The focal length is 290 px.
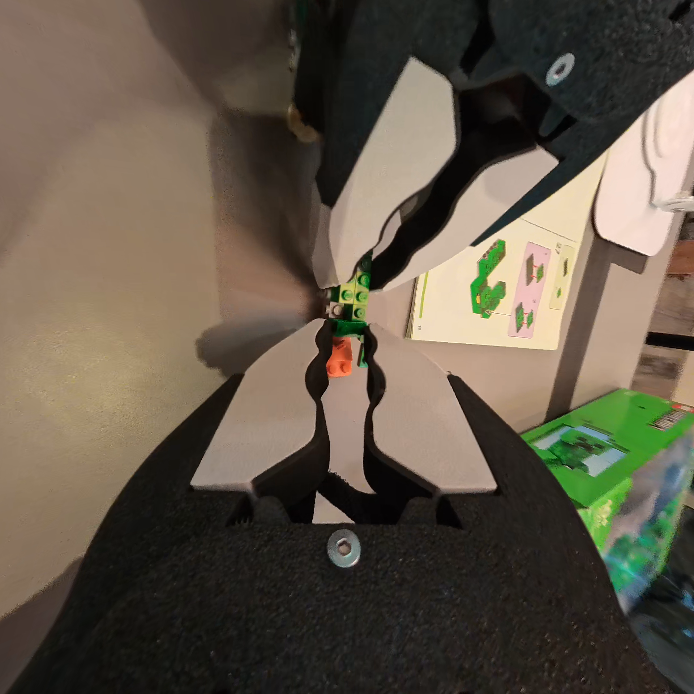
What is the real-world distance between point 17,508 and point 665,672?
3718mm

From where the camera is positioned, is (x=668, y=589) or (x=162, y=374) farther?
(x=668, y=589)

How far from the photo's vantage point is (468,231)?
11.6cm

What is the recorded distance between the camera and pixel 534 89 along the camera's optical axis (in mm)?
82

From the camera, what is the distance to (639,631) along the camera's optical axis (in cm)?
212.0

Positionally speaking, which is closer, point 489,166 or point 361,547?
point 361,547

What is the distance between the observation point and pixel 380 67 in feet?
0.204

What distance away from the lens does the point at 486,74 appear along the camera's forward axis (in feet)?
0.221

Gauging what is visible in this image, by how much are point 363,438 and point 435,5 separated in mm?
184

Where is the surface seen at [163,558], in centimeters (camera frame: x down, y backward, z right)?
(3.7, -5.1, -3.2)

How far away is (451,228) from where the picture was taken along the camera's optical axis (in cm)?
11.3

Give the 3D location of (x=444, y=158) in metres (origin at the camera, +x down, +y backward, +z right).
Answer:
(-0.055, -0.085, 0.029)

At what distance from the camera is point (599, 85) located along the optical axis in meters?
0.072

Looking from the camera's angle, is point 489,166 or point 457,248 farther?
point 457,248

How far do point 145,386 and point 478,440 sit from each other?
13.3cm

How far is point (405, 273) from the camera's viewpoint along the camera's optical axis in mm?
132

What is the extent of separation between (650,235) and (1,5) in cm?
48.8
